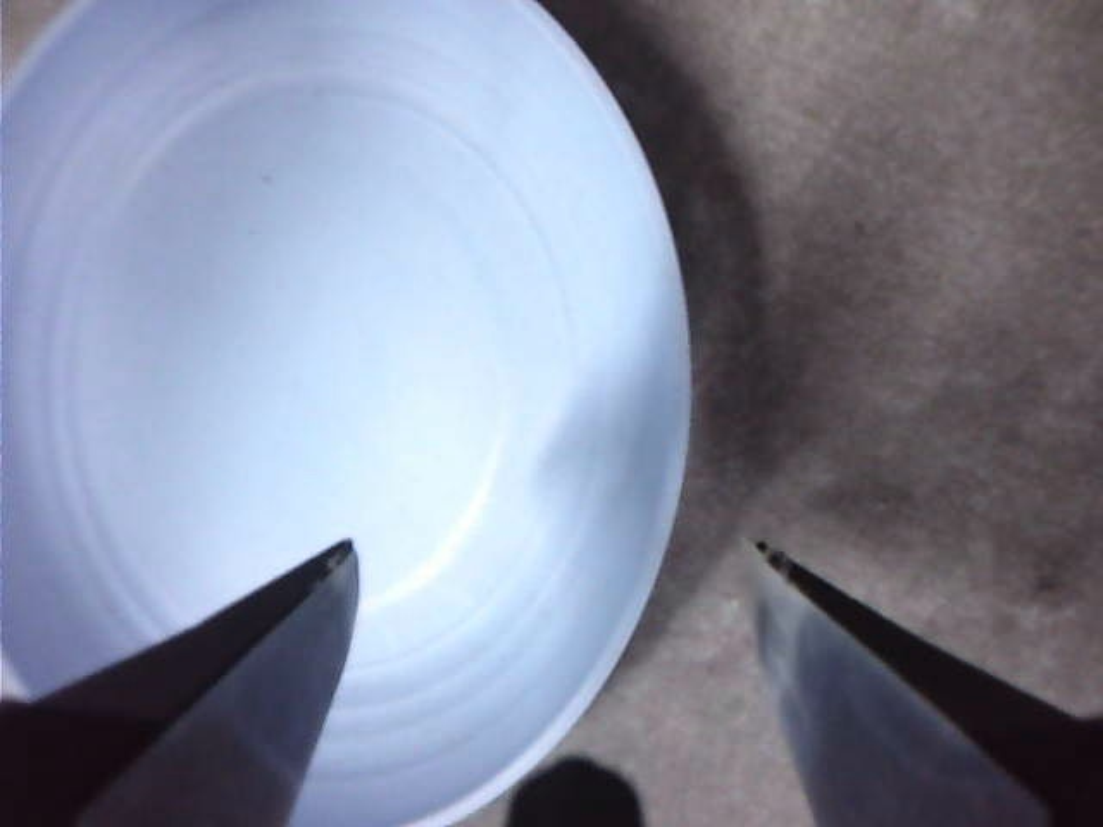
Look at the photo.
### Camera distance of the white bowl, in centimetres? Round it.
Somewhere near 18 cm.

